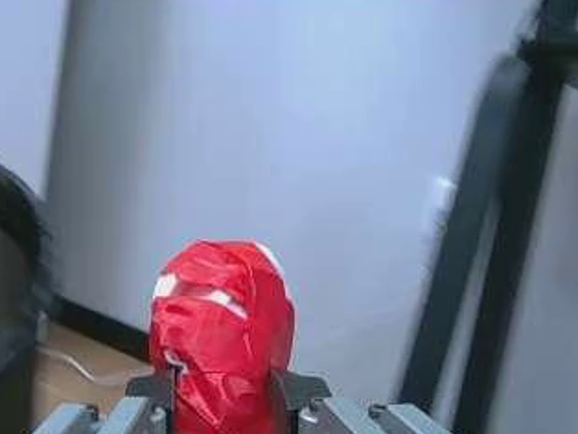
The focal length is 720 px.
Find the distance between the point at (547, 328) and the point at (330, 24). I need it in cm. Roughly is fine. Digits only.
54

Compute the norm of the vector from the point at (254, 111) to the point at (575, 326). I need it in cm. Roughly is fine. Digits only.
58

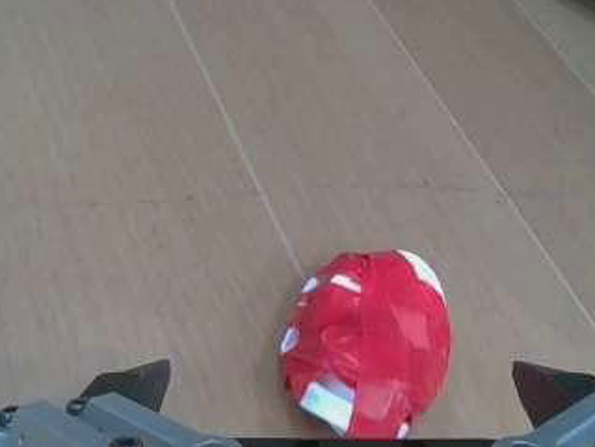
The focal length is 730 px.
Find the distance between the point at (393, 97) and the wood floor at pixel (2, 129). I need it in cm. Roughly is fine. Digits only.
21

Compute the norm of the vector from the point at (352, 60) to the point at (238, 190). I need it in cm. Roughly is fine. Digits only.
14

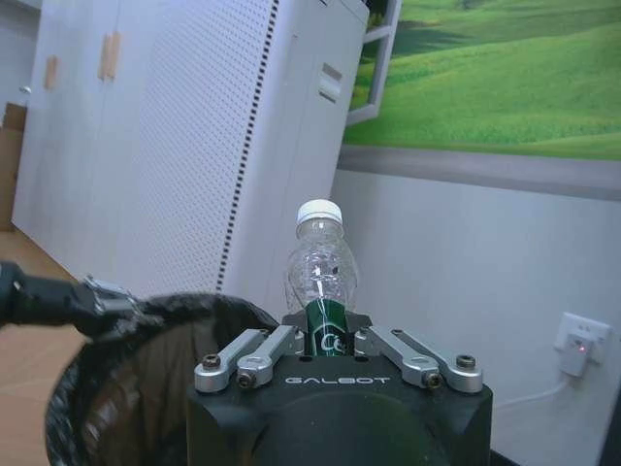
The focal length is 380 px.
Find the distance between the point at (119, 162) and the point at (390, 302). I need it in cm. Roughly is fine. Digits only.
100

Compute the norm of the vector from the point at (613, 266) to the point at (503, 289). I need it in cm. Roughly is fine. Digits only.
22

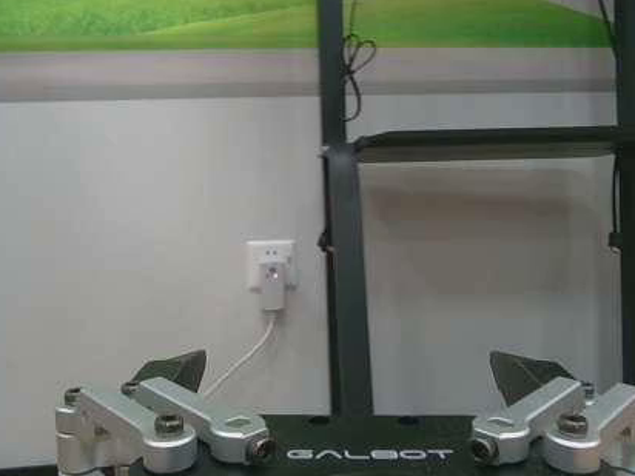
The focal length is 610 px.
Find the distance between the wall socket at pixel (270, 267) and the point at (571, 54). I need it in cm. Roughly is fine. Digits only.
70

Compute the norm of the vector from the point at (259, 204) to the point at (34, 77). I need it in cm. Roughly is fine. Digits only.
44

